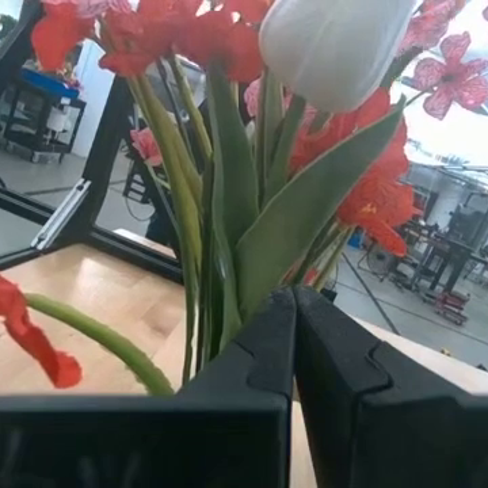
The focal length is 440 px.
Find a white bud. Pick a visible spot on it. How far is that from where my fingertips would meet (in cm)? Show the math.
Where the fingertips would meet: pixel (290, 315), depth ≈ 10.9 cm
White bud: pixel (335, 49), depth ≈ 10.1 cm
Forward = object depth - fingertip depth = 10.1 - 10.9 = -0.8 cm
Right of the fingertips ≈ 1.0 cm
Down from the fingertips ≈ -6.3 cm
Distance = √(forward² + right² + down²) = √((-0.8)² + 1.0² + (-6.3)²) = 6.4 cm
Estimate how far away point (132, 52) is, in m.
0.125
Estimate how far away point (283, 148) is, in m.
0.121
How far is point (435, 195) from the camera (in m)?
4.544
